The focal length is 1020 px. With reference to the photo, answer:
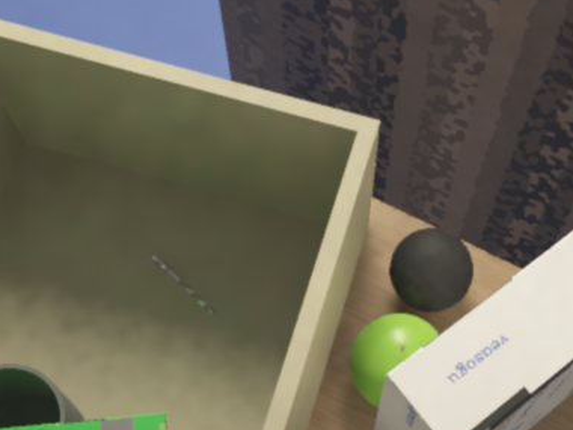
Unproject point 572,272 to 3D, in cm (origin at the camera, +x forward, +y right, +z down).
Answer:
(51.8, 14.8, 3.0)

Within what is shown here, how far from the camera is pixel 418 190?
4.944ft

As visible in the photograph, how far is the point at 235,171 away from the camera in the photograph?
0.792 meters

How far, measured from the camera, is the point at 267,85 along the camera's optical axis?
1467 millimetres

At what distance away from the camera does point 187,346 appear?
79.3 cm

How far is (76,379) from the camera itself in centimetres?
78.6

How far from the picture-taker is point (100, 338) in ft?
2.618

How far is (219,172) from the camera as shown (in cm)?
80.4

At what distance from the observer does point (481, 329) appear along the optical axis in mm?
508

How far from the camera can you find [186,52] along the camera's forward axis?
6.148 feet
